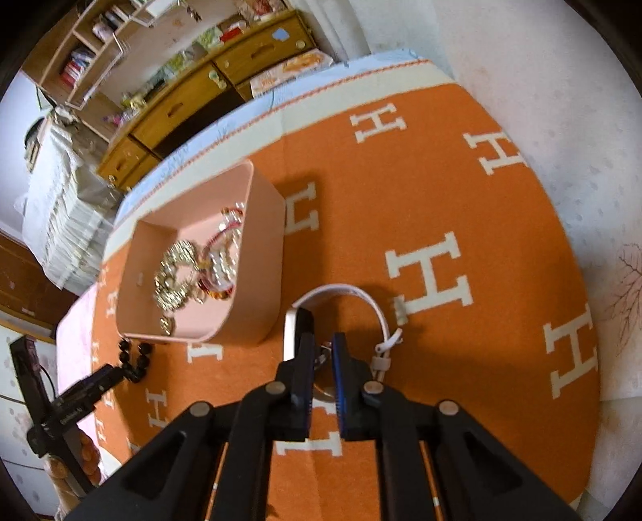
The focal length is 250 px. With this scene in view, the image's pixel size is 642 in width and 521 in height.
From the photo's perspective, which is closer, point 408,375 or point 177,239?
point 408,375

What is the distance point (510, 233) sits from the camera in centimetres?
11.8

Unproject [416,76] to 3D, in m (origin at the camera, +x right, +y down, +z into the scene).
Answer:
(0.105, -0.224, 0.191)

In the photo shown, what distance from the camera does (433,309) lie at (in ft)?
0.416

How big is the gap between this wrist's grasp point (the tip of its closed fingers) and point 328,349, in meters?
0.011

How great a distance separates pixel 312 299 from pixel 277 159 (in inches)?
6.01

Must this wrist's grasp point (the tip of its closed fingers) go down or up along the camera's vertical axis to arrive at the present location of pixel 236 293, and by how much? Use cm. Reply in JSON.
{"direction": "up", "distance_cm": 2.8}

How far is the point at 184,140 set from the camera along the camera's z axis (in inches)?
34.70

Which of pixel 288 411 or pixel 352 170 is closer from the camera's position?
pixel 288 411

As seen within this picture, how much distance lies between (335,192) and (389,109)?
0.359ft

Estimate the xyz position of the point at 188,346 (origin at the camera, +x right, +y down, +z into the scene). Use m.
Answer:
(-0.118, 0.062, 0.189)

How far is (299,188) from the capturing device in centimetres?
19.3

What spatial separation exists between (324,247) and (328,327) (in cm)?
5.4

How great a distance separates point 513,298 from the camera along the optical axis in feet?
0.355

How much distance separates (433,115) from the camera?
166mm

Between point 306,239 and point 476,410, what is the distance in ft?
0.512

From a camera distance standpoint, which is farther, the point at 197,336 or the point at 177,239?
the point at 177,239

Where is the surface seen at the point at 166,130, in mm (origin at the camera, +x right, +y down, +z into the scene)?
(-673, -628, 762)

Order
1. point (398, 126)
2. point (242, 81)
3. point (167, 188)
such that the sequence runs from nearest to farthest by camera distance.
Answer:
1. point (398, 126)
2. point (167, 188)
3. point (242, 81)

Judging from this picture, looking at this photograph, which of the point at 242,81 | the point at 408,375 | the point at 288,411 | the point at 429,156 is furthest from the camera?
the point at 242,81

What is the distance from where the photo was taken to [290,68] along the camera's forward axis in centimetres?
52.6

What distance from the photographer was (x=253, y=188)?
149 mm

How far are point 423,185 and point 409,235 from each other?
4.1 centimetres

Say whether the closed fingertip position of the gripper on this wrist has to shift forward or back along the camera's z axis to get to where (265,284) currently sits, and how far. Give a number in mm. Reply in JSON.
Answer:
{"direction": "forward", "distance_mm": 22}

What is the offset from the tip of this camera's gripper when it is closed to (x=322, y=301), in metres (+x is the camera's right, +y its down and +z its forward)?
(-0.001, -0.021, 0.022)

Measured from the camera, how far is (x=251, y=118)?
0.279 metres
